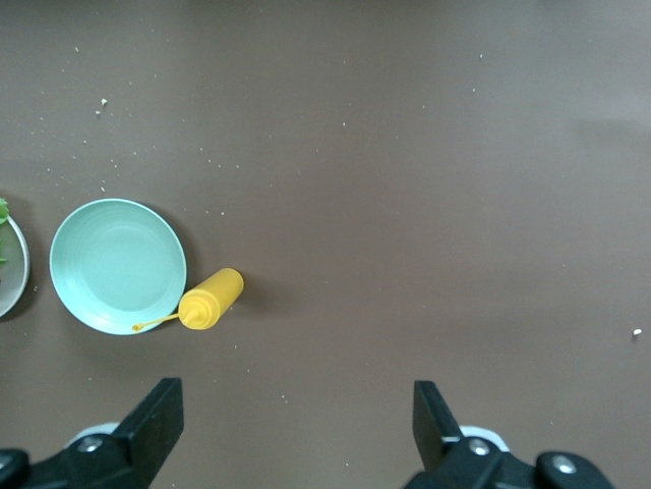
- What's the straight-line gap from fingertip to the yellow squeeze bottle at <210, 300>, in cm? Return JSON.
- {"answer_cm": 30.6}
